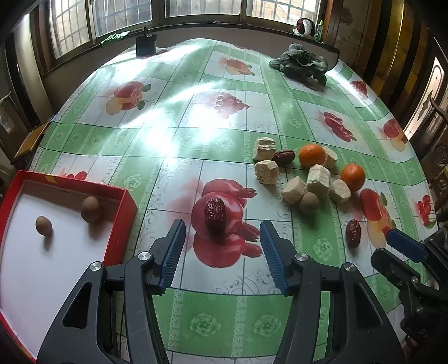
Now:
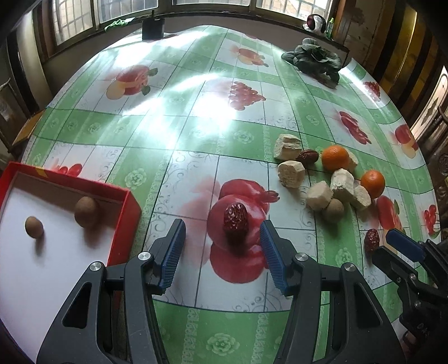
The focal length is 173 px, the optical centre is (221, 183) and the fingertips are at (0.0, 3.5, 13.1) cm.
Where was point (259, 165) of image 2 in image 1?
[239, 166]
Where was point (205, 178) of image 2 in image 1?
[190, 179]
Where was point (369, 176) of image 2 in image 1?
[347, 170]
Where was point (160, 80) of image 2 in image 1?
[153, 95]
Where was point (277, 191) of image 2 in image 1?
[254, 188]
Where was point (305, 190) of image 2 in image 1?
[282, 186]
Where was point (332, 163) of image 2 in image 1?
[308, 161]
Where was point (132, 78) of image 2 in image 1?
[128, 94]
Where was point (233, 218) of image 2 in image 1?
[211, 210]
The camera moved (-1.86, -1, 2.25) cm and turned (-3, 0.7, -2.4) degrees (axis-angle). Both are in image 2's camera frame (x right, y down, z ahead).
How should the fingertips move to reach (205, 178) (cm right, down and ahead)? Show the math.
Match in image 1: (190, 179)
Lens distortion: small
With the camera's turn undone = (190, 179) rotated by (3, -0.7, 2.4) degrees = (188, 169)
Shift in x = 188 − 205 = -17 px
Pixels from centre = 188 − 221 = -33 px
Depth = (focal length × move right − pixels from centre × move ahead) ÷ shift = (173 × (-1.86) − (-33) × 2.25) ÷ (-17) = (-321.78 − (-74.25)) ÷ (-17) = -247.53 ÷ (-17) = 14.6 cm
Right of the camera = (x − centre x) × depth ÷ focal length = (205 − 221) × 14.6 ÷ 173 = -1.4 cm
Down from the camera = (y − centre y) × depth ÷ focal length = (178 − 183) × 14.6 ÷ 173 = -0.4 cm
Offset = (right, down, depth) − fingertips = (-1.4, -0.4, 14.6) − (0.0, 3.5, 13.1) = (-1.4, -3.9, 1.5) cm
Between the fingers? no
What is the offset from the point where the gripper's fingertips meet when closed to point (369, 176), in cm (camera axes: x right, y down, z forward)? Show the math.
Match in image 1: (347, 170)
Lens distortion: too large to triangulate
Depth by eye ≈ 13.8 cm
Right of the camera ≈ 16.2 cm
Down from the camera ≈ -0.8 cm
Offset = (right, down, depth) − fingertips = (16.2, -0.8, 13.8) − (0.0, 3.5, 13.1) = (16.2, -4.3, 0.7) cm
Between the fingers? no
